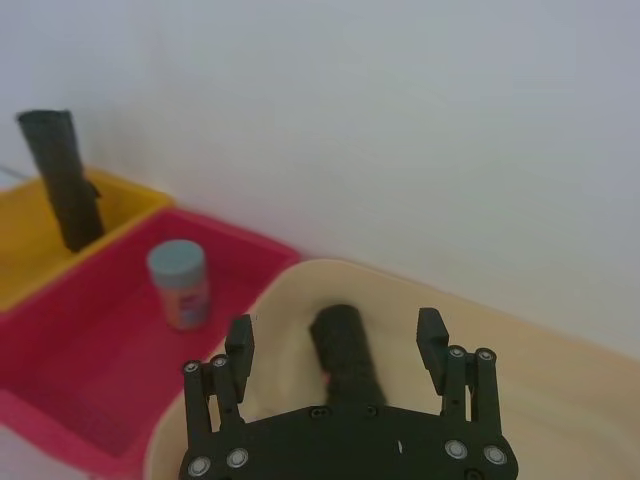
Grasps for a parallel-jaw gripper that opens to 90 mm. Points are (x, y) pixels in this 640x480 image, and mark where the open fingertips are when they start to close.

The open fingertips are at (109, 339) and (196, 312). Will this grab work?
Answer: No

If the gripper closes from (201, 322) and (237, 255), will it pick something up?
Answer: No

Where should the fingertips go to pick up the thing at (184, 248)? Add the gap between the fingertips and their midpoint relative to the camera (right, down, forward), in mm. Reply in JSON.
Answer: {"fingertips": [[142, 289], [218, 271]], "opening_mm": 71, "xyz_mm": [-134, 39, 376]}

